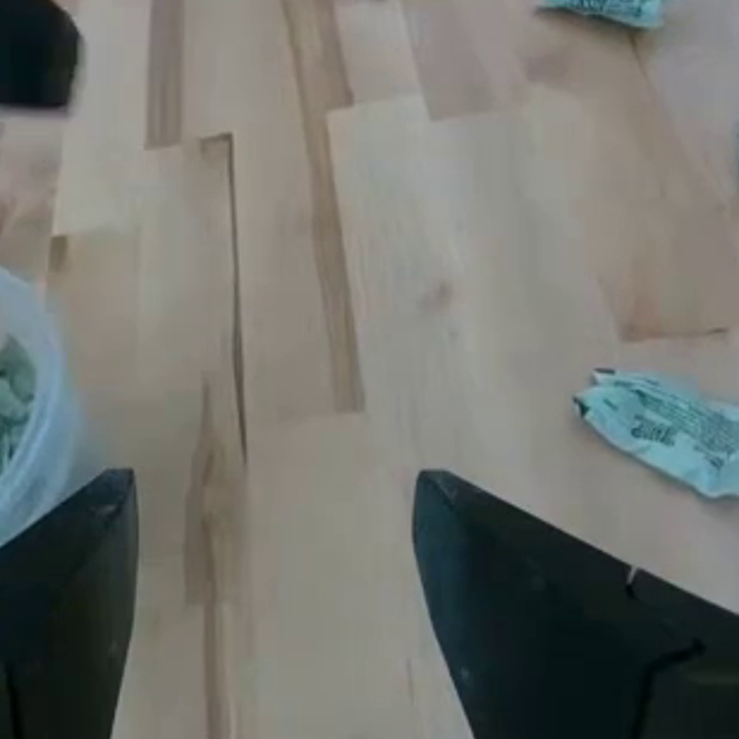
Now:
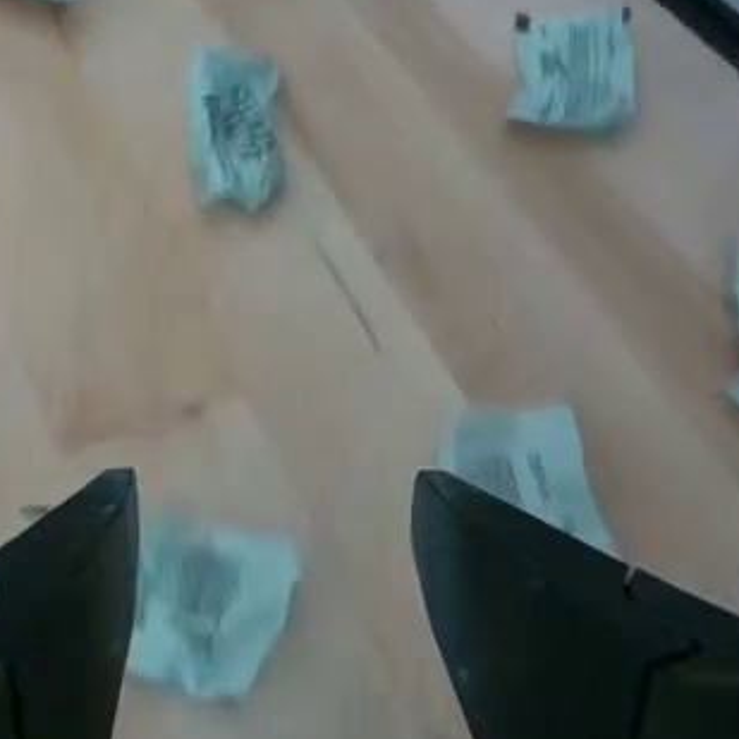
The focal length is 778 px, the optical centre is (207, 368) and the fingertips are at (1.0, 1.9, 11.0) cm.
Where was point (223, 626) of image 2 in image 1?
[732, 458]
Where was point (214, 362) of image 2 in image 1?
out of view
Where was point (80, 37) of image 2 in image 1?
[652, 57]
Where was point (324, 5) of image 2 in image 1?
out of view
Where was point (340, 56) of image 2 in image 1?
out of view
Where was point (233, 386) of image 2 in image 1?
out of view
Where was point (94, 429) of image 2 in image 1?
[647, 329]
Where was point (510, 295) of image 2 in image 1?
out of view
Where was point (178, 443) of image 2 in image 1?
[708, 348]
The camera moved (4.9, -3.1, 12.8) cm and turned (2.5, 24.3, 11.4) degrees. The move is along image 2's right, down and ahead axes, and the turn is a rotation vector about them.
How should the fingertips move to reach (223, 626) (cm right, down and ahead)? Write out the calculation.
Same point in image 1: (732, 458)
Lens distortion: small
Corrected for the turn = (732, 458) rotated by (-2.5, -24.3, -11.4) degrees = (352, 416)
Parallax in y = 416 - 626 = -210 px
Pixels from centre = 416 - 368 = 48 px
Depth = (focal length * move down - pixels from centre * move ahead) / parallax = (778 * (-3.1) - 48 * 12.8) / (-210) = (-2411.8 - 614.4) / (-210) = -3026.2 / (-210) = 14.4 cm
Right of the camera = (x - centre x) * depth / focal length = (223 - 207) * 14.4 / 778 = 0.3 cm
Down from the camera = (y - centre y) * depth / focal length = (626 - 368) * 14.4 / 778 = 4.8 cm
From the fingertips = (right, down, depth) - fingertips = (0.3, 4.8, 14.4) - (1.0, 1.9, 11.0) = (-0.7, 2.9, 3.4) cm
Between the fingers? no
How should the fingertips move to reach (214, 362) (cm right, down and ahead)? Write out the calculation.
Same point in image 1: out of view, so can't triangulate
Estimated depth ~ 17.9 cm
Right of the camera = (x - centre x) * depth / focal length = (214 - 207) * 17.9 / 778 = 0.2 cm
Down from the camera = (y - centre y) * depth / focal length = (362 - 368) * 17.9 / 778 = -0.1 cm
From the fingertips = (right, down, depth) - fingertips = (0.2, -0.1, 17.9) - (1.0, 1.9, 11.0) = (-0.8, -2.0, 6.9) cm
Between the fingers? no
